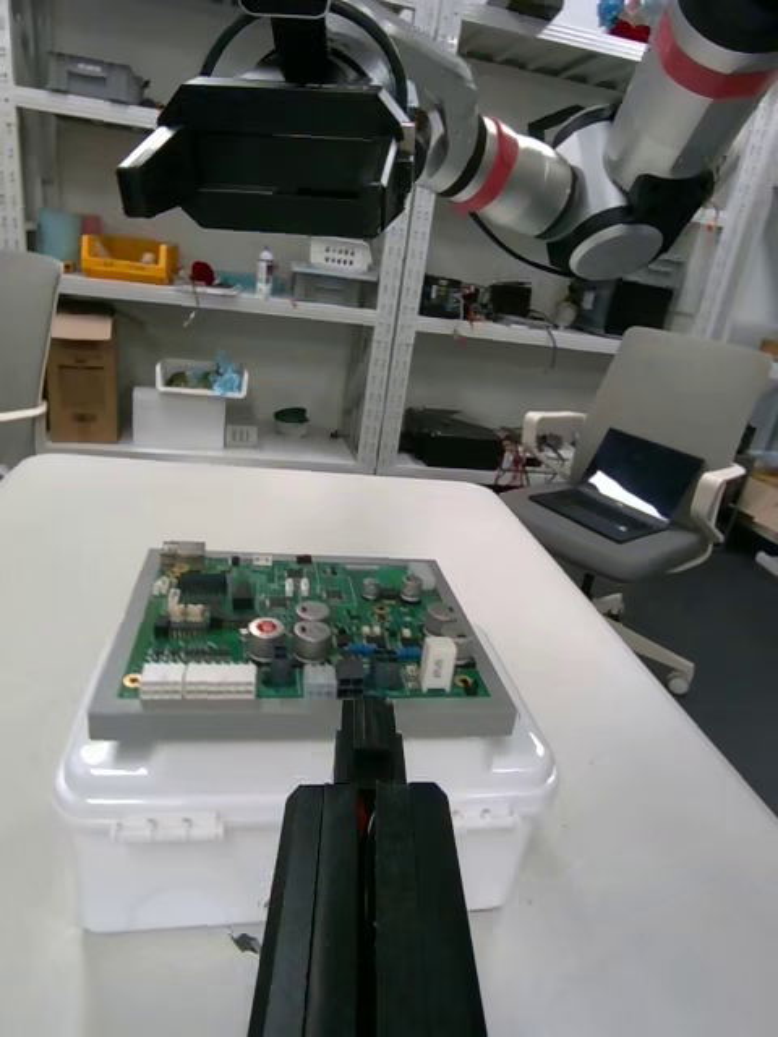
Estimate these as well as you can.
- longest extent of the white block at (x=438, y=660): 0.025 m.
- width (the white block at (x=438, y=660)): 0.016 m.
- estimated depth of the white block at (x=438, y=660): 0.304 m.
